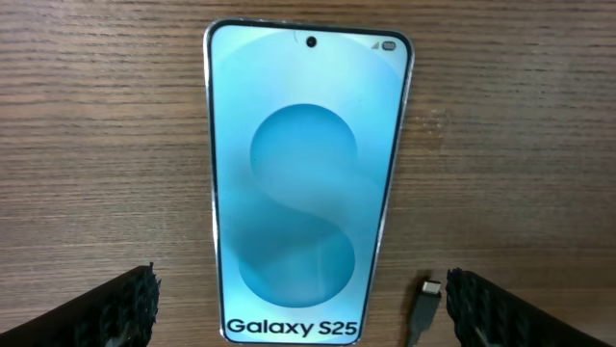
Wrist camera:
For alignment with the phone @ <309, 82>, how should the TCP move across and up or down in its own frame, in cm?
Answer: right 0.1 centimeters and up 5.3 centimeters
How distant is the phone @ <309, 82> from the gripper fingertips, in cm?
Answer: 6.7 centimeters
